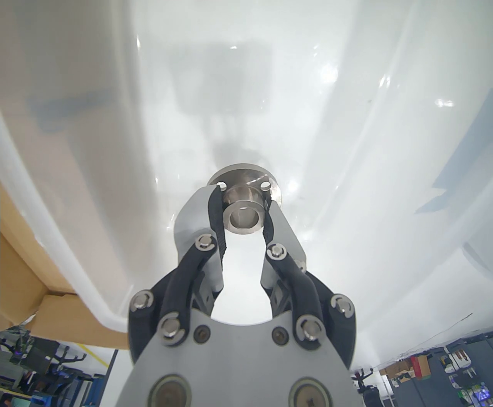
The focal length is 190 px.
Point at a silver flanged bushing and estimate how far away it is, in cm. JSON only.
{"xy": [245, 184], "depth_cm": 13.1}
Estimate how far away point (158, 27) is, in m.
0.105
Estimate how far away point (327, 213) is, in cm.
19.7
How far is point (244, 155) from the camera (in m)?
0.156
